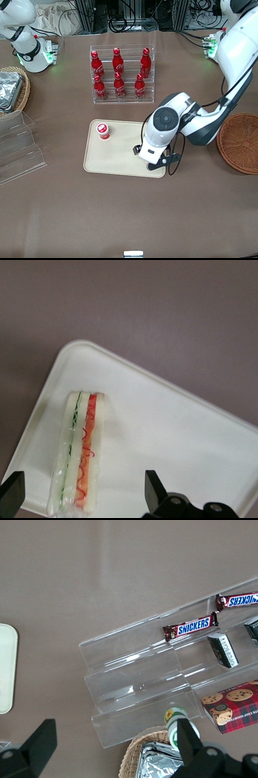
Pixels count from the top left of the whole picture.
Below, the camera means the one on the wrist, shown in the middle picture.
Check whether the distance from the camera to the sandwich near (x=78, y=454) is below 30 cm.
yes
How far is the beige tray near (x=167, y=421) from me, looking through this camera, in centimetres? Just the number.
30
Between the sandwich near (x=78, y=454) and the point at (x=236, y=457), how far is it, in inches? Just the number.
10
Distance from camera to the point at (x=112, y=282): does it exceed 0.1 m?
yes
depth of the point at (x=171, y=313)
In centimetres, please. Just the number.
28
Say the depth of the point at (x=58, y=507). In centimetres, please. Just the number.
21
